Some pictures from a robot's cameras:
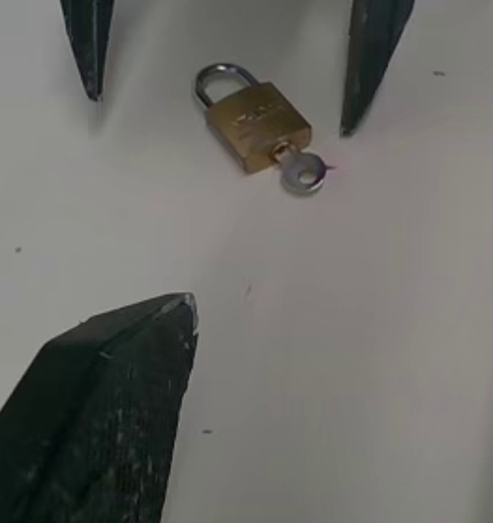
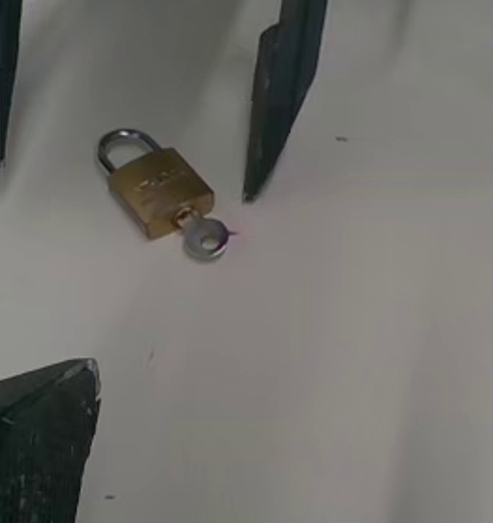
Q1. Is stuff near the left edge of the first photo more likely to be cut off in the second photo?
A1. Yes

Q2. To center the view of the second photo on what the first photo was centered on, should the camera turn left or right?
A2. Left

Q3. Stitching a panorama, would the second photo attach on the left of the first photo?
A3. No

